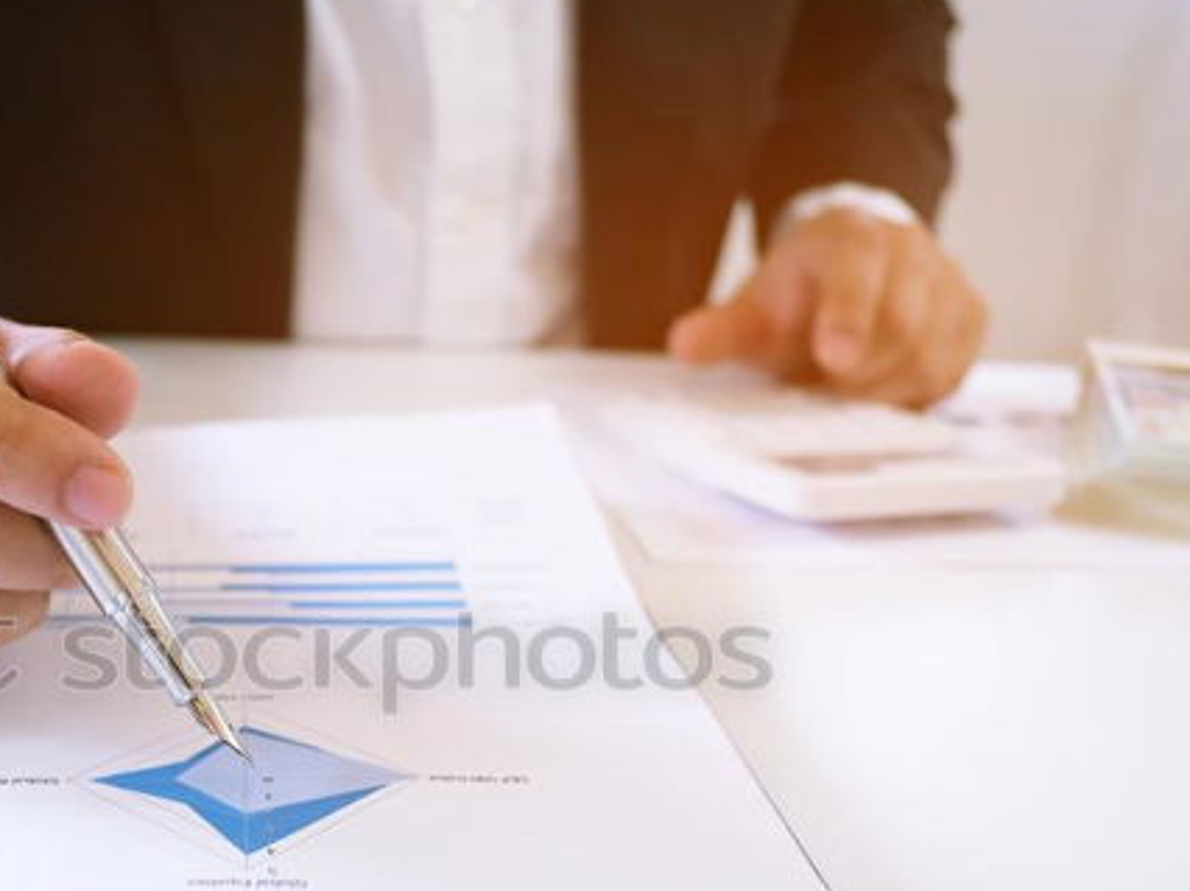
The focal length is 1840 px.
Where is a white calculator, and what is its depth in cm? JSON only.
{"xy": [836, 453], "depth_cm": 50.7}
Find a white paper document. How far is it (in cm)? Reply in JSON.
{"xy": [333, 822], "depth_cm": 32.5}
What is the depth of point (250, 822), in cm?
32.4
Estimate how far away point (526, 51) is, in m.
0.67
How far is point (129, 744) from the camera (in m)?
0.35
